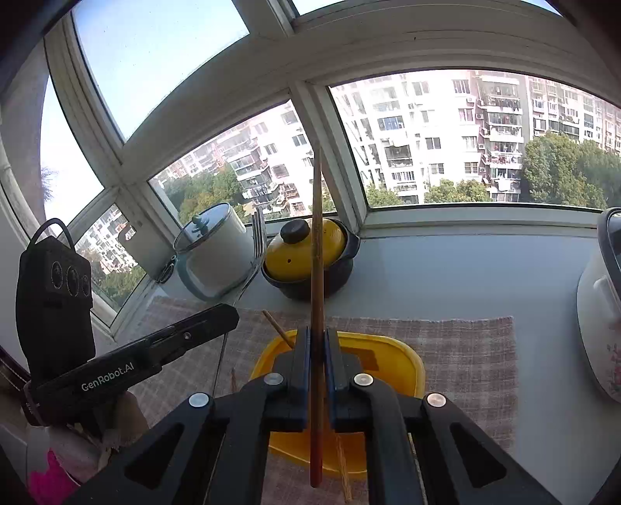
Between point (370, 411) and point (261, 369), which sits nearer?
point (370, 411)

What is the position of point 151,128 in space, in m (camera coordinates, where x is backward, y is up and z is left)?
(-0.423, 0.361, 0.410)

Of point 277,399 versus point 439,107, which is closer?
point 277,399

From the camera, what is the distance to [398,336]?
1.036 ft

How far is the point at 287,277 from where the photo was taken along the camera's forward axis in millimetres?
376

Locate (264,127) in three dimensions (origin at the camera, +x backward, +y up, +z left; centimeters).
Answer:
(-43.1, 30.0, 10.3)

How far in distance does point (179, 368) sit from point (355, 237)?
44.0 cm

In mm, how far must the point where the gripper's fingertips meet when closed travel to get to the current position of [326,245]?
261

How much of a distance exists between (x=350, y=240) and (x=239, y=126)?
353 mm

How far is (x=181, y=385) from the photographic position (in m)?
0.387

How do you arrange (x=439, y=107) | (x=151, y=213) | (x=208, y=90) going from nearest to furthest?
(x=439, y=107)
(x=208, y=90)
(x=151, y=213)

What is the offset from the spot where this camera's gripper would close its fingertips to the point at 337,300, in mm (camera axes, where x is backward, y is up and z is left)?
(-279, -14, -40)

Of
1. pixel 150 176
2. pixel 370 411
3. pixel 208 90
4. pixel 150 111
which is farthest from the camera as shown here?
pixel 150 176

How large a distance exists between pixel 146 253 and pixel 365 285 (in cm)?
77.7

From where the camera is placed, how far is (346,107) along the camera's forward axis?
1.161 feet

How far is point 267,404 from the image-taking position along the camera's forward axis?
0.067 meters

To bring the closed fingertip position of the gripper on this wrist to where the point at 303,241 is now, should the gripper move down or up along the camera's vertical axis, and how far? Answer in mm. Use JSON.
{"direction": "up", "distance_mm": 83}

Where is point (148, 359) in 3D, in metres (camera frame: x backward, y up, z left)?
(-0.089, -0.042, 0.079)

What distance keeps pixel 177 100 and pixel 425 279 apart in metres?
0.612

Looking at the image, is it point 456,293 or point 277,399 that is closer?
point 277,399

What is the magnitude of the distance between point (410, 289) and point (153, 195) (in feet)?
2.804

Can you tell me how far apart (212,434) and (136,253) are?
0.881m

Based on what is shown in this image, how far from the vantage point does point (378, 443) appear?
4.9cm

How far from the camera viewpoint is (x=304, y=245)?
1.246 feet

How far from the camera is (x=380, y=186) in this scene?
0.462 metres

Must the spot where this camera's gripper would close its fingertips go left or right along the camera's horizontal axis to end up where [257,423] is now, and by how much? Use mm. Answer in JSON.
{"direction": "left", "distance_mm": 17}

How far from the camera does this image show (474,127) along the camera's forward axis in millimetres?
294
